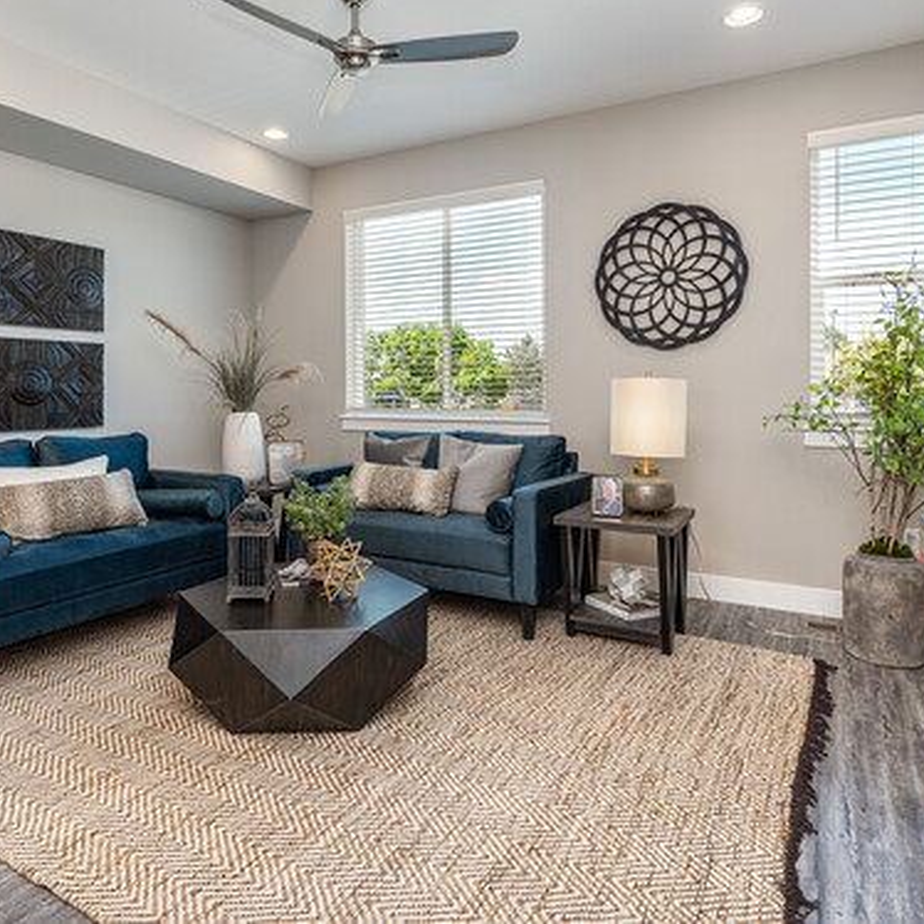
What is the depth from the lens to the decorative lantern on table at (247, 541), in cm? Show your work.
Opposite edges: (251, 492), (250, 601)
Physical size across the line of sight ≈ 38.8 cm
Apparent size = √((251 - 250)² + (601 - 492)²) = 109 px
Focal length ≈ 730 px
Depth = focal length · physical size / apparent size = 730 · 38.8 / 109 = 259.9 cm
